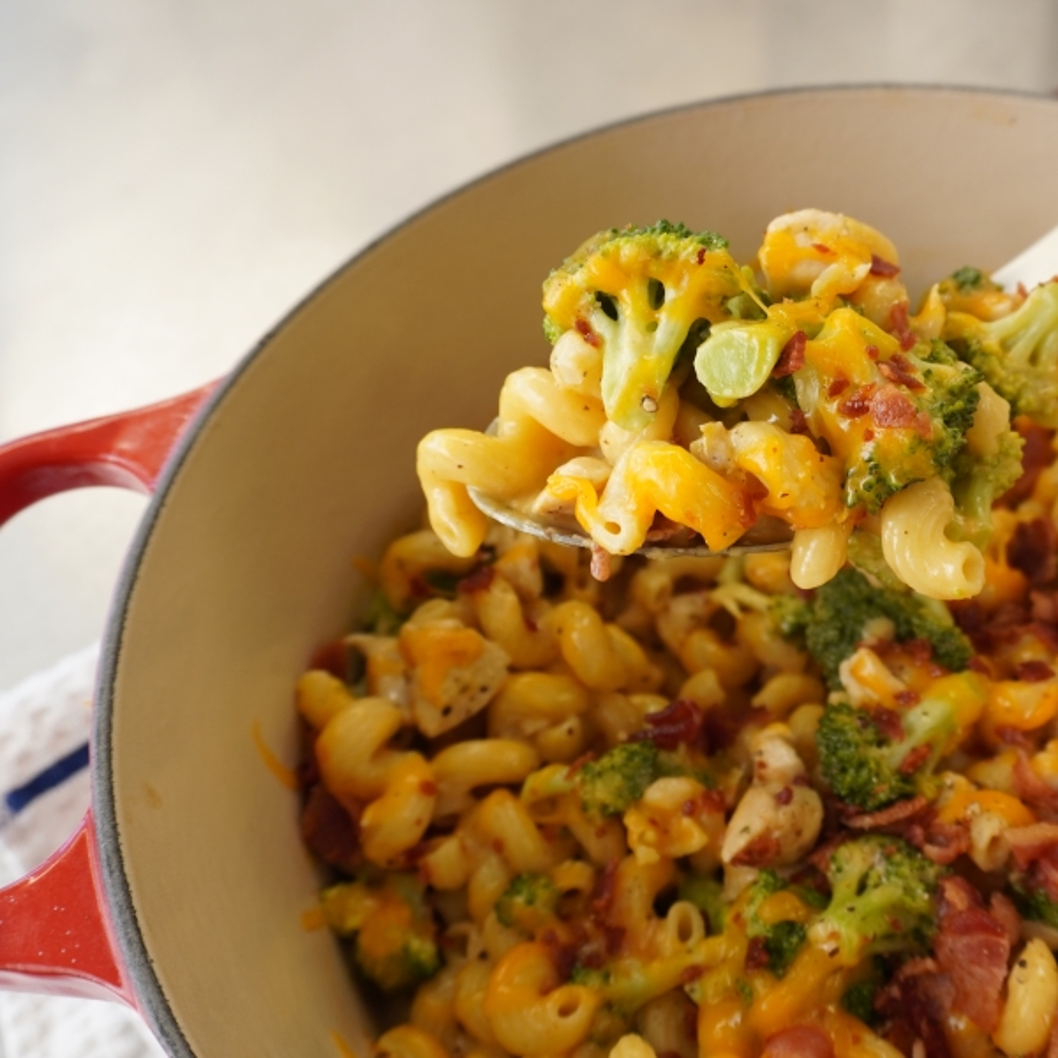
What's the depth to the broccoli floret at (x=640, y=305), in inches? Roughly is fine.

12 in

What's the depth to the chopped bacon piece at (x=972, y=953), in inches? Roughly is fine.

13 in

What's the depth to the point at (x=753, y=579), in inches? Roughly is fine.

16 in

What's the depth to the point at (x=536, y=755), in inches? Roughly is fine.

15 in

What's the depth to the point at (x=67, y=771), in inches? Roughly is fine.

16 in

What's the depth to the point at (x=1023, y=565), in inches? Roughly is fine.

16 in

